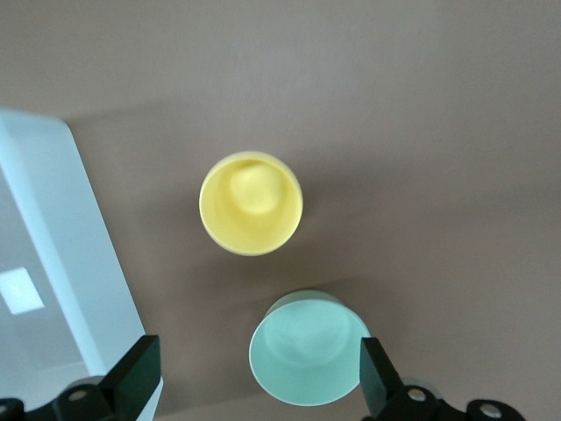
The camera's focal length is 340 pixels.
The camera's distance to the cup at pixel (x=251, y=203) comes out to 0.335 m.
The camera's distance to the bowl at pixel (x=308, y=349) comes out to 0.381 m.
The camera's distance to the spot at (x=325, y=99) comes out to 0.315 m.
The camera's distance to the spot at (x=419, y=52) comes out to 0.307 m.
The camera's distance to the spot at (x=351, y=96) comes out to 0.315 m.
